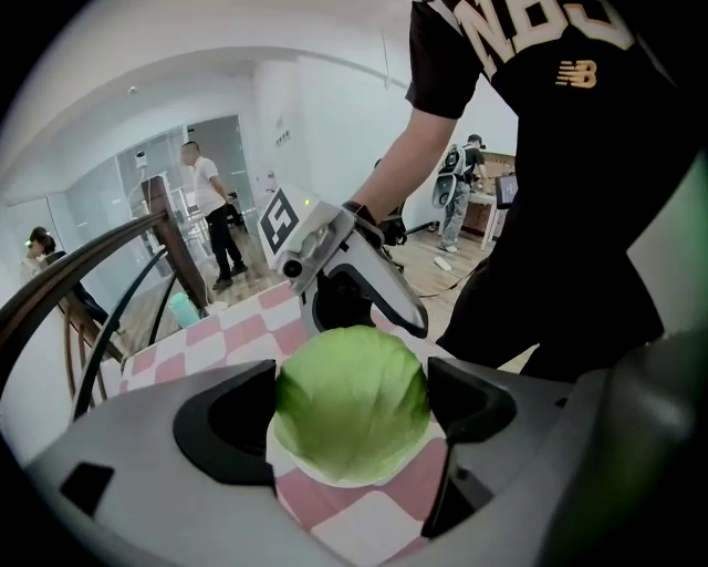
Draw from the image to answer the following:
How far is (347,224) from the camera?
137 millimetres

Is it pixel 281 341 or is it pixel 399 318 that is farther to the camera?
pixel 281 341

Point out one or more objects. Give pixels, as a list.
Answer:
- cabbage (351, 405)

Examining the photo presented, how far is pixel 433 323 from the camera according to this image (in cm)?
122.4

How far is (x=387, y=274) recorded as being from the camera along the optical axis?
114 millimetres

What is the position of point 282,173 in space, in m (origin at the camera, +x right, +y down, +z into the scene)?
(-0.892, -1.364, 1.804)

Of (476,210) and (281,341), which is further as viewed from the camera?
(476,210)

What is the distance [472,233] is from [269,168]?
3494mm

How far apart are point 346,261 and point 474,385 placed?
12.1cm

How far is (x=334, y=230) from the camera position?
5.60 inches

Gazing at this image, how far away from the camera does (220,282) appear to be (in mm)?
1840

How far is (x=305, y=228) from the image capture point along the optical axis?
5.27 inches

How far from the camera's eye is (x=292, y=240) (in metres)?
0.136

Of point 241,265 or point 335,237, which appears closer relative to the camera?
point 335,237

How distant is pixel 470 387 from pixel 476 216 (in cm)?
326.5

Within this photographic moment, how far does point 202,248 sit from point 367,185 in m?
3.827

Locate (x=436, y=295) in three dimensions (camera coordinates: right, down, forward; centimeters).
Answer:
(77.8, 13.0, 146.9)

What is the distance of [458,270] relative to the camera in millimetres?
1744
